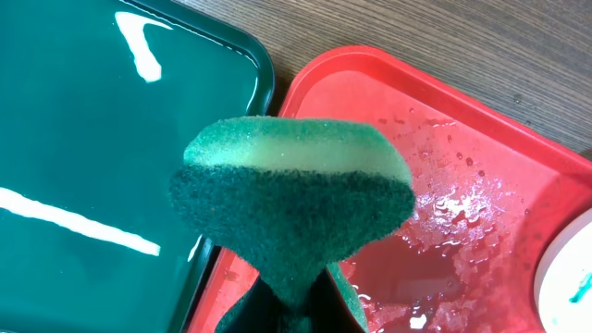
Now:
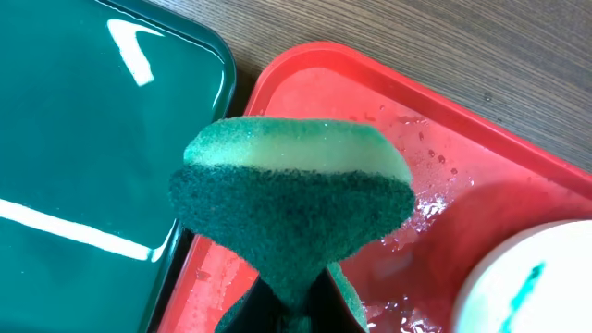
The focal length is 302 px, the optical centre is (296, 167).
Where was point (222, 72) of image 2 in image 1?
[256, 76]
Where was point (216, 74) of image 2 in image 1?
[250, 77]
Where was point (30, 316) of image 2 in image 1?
[67, 313]
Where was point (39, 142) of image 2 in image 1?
[76, 145]
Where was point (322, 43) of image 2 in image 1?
[355, 47]
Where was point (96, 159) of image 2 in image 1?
[131, 162]
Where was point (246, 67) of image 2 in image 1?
[280, 71]
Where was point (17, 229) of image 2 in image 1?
[55, 230]
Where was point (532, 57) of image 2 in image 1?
[564, 59]
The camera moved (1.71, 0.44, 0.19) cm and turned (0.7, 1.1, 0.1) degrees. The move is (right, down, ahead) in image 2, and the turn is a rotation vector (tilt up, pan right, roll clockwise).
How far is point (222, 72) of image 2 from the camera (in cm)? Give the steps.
In image 1: (256, 76)
Lens distortion: small
Corrected for the turn = (256, 76) rotated by (-0.7, -1.1, -0.1) degrees = (250, 80)
Disparity in x = 250 - 222 = 28 px
Pixels from centre = 250 - 296 = -46 px
Depth = (focal length * move right - pixels from centre * move ahead) / disparity = (302 * 1.71 - (-46) * 0.19) / 28 = (516.42 - (-8.74)) / 28 = 525.16 / 28 = 18.8 cm
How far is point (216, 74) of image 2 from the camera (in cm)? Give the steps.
In image 1: (250, 77)
Lens distortion: small
Corrected for the turn = (250, 77) rotated by (-0.7, -1.1, -0.1) degrees = (244, 81)
Disparity in x = 244 - 216 = 28 px
Pixels from centre = 244 - 296 = -52 px
Depth = (focal length * move right - pixels from centre * move ahead) / disparity = (302 * 1.71 - (-52) * 0.19) / 28 = (516.42 - (-9.88)) / 28 = 526.3 / 28 = 18.8 cm
